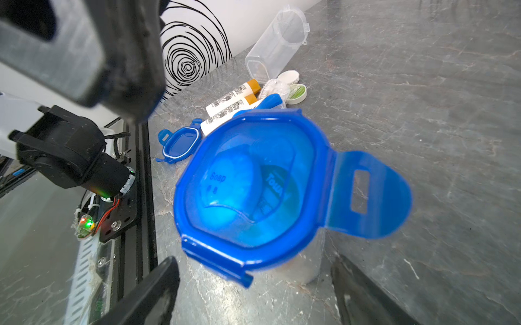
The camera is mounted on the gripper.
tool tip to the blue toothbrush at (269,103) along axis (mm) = 264
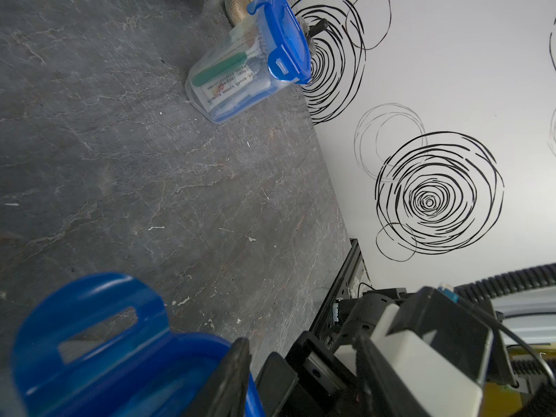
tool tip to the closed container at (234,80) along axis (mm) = 244
